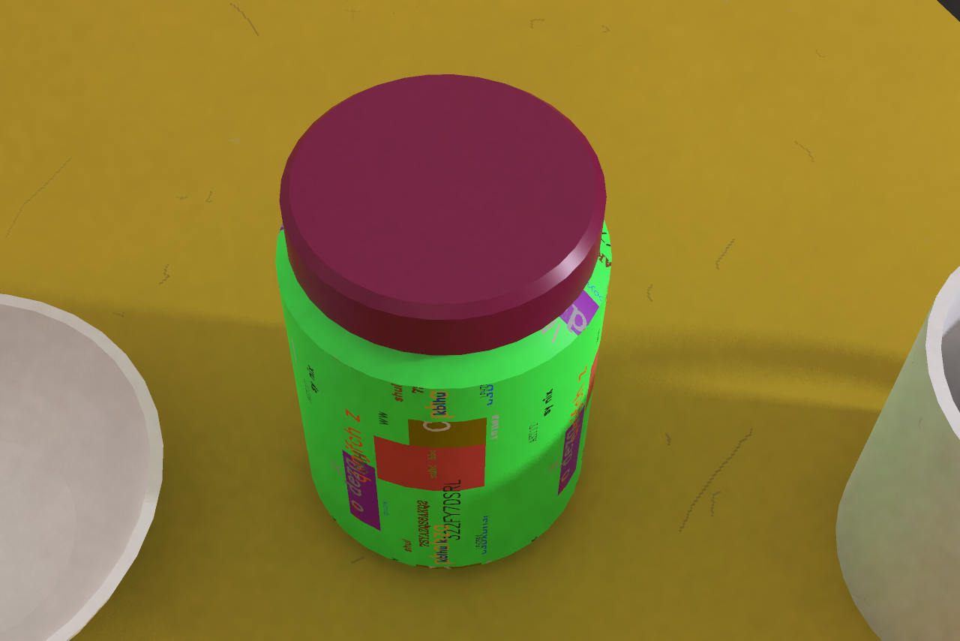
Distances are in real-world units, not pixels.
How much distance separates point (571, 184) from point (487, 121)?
2.3 centimetres

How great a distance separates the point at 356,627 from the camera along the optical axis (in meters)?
0.307

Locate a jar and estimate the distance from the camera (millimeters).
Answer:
(444,313), 236 millimeters

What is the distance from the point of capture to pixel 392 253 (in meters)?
0.242

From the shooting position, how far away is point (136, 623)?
1.008 ft

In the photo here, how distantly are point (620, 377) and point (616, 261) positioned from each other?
0.127 ft

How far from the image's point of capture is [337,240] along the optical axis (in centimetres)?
24.4

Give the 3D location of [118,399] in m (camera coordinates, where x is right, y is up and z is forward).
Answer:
(-0.085, -0.019, 0.315)

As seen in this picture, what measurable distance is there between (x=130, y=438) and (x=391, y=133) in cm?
10.4

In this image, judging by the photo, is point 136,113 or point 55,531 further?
point 136,113

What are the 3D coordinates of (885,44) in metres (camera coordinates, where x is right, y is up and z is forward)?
(0.129, 0.088, 0.426)

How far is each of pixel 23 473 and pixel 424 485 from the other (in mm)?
110

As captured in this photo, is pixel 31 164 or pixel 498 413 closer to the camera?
pixel 498 413

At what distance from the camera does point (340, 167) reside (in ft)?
0.834

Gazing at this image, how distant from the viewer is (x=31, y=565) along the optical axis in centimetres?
31.1

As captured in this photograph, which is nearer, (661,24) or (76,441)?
(76,441)

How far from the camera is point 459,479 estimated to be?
276 mm

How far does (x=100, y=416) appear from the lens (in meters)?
0.321
